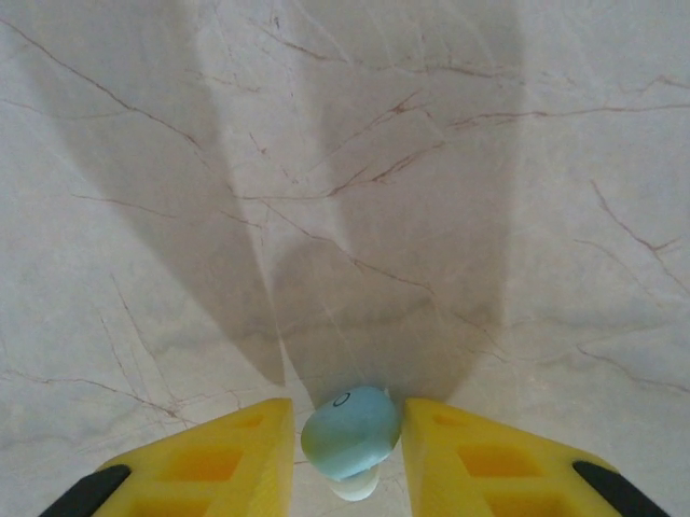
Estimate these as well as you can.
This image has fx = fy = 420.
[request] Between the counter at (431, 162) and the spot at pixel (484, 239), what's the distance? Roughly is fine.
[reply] 17 mm
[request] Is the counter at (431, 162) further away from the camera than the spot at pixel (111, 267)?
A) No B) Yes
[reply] A)
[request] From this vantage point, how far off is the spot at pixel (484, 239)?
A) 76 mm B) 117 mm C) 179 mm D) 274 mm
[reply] A)
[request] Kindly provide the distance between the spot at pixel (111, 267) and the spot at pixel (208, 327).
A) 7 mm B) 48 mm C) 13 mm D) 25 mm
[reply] D)
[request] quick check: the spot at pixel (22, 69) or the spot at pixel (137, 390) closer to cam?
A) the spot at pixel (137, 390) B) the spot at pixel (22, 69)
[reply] B)
